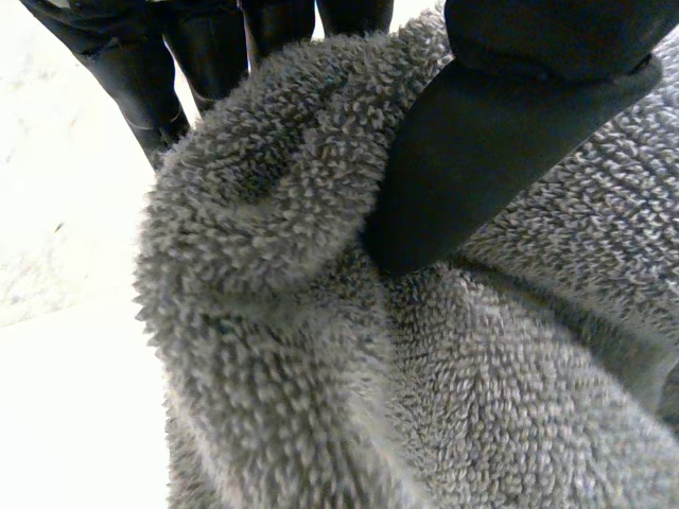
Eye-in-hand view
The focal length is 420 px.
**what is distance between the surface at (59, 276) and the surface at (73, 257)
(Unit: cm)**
It comes to 2.8cm.

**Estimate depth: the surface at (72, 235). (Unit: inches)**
Close to 19.6in.

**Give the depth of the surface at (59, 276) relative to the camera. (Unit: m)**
0.503m or so.

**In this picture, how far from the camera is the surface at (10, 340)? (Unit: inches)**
It's about 17.8in away.

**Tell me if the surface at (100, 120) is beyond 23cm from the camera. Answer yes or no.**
Yes

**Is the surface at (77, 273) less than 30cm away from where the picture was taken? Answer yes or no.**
No

